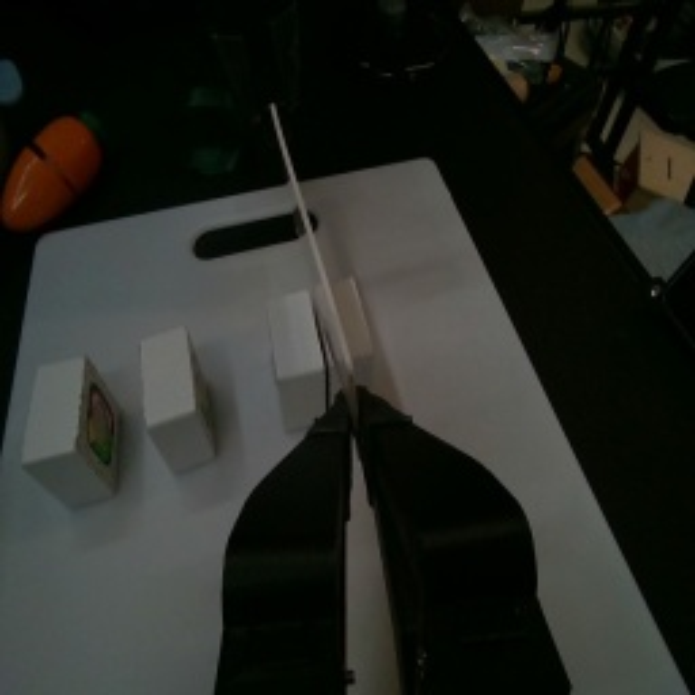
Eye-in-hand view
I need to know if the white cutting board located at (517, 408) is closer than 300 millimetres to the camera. Yes.
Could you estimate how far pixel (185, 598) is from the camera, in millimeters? 166
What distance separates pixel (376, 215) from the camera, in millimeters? 260
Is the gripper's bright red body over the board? The gripper is black, not red.
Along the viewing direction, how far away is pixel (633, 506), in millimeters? 188
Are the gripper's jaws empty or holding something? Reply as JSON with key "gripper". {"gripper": "holding something"}
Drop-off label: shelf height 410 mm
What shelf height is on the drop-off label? 410 mm
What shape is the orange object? Egg-shaped
